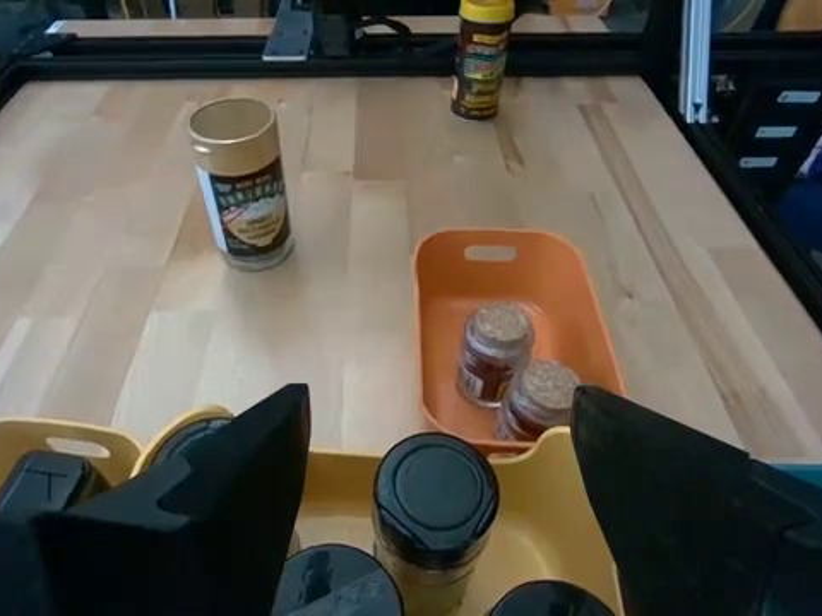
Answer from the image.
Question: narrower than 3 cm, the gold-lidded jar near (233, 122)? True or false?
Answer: false

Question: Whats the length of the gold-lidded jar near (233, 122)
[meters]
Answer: It's about 0.120 m long.

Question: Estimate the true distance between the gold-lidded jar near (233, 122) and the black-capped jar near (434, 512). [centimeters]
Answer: It comes to 29.3 cm.

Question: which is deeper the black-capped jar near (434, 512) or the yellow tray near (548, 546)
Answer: Farther: the yellow tray

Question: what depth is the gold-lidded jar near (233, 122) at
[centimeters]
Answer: It's 36.9 cm away.

